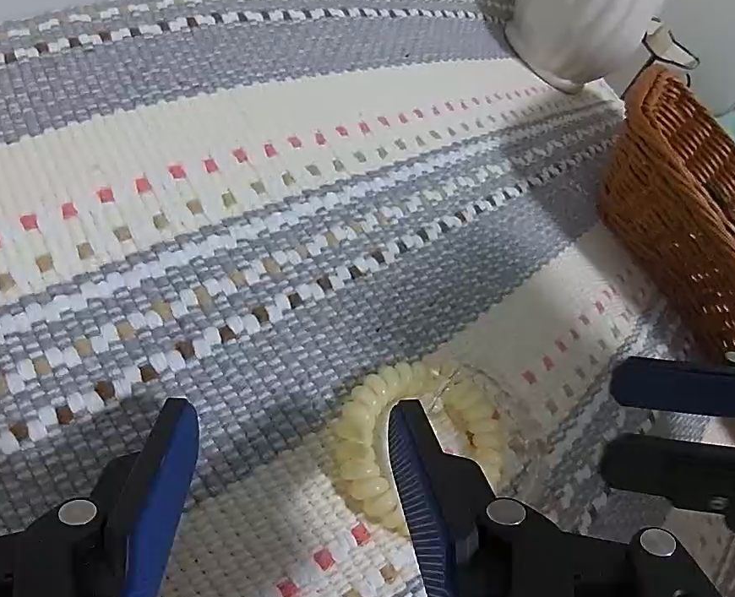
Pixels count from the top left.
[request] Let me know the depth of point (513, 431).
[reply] That's 17.1 cm.
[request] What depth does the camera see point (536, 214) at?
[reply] It's about 24.1 cm away.
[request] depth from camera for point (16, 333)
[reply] 11.3 cm, roughly.
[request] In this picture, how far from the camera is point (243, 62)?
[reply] Approximately 19.2 cm.
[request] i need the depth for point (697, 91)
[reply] The depth is 70.3 cm.
